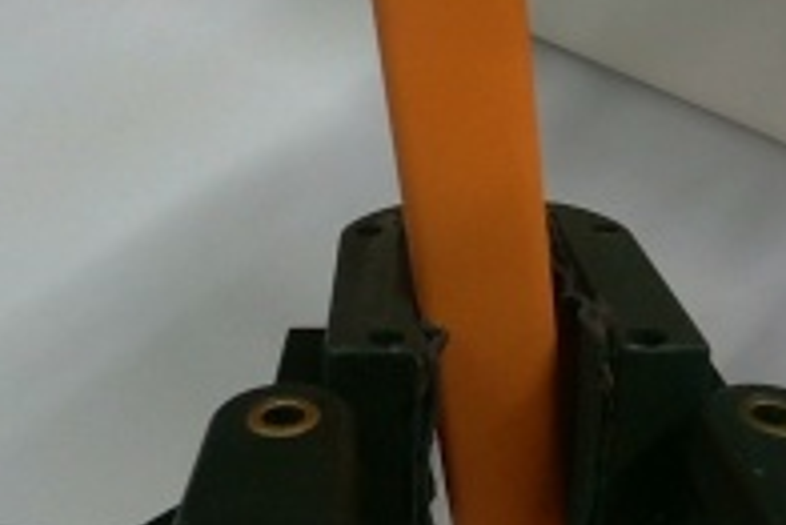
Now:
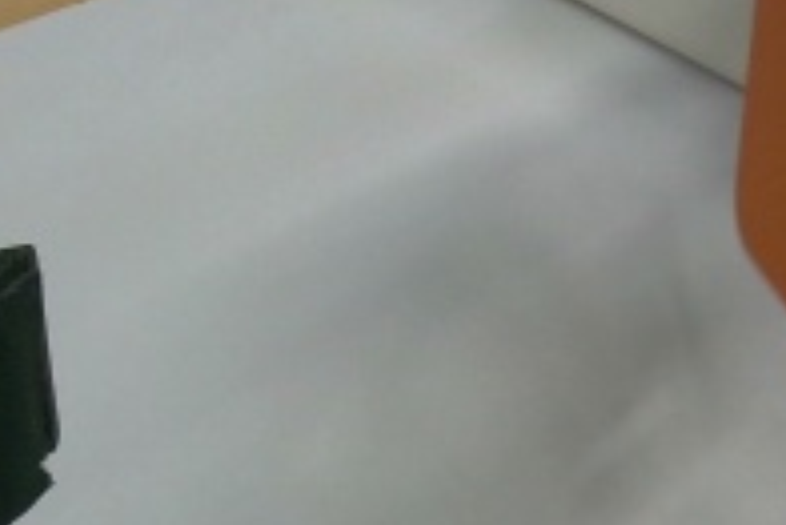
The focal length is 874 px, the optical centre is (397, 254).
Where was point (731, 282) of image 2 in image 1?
hidden
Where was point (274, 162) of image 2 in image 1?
[4, 207]
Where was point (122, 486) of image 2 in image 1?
out of view
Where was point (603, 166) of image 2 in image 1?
[385, 159]
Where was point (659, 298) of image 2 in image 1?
hidden
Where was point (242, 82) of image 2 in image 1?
out of view
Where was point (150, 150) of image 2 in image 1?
out of view
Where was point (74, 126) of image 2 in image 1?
out of view
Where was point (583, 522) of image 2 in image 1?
out of view
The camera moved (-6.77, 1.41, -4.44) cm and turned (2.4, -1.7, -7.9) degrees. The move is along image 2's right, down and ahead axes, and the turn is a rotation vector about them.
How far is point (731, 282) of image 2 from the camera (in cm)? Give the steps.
Match in image 1: hidden, so can't triangulate
Depth by eye: about 27.9 cm
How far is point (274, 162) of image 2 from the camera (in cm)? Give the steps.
Match in image 1: (4, 207)
Lens distortion: small
With the camera's turn undone = (4, 207) rotated by (-2.4, 1.7, 7.9) degrees = (43, 193)
Parallax in x = 43 - 274 = -231 px
Pixels from centre = 43 - 397 = -354 px
Depth = (focal length * move right - pixels from centre * move ahead) / parallax = (874 * (-6.77) - (-354) * (-4.44)) / (-231) = (-5916.98 - 1571.76) / (-231) = -7488.74 / (-231) = 32.4 cm
